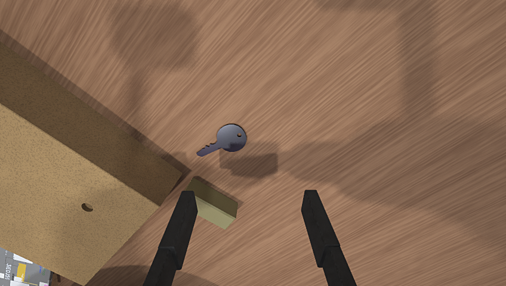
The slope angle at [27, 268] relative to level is 12 degrees.
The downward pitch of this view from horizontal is 67 degrees.
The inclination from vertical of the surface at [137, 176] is 0 degrees.
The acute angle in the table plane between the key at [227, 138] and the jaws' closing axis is 46 degrees.
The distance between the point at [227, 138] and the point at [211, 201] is 6.4 cm.
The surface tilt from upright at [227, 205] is 0 degrees.
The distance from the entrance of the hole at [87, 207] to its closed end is 0.3 cm.
